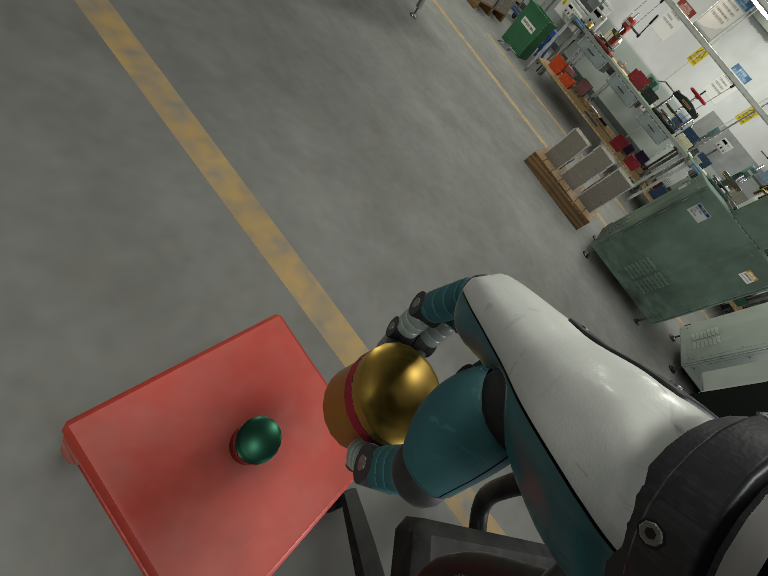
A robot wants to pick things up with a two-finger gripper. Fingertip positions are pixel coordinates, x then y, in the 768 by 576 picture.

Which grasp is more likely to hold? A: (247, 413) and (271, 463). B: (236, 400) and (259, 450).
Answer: A

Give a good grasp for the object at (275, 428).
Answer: [[247, 412], [259, 472]]

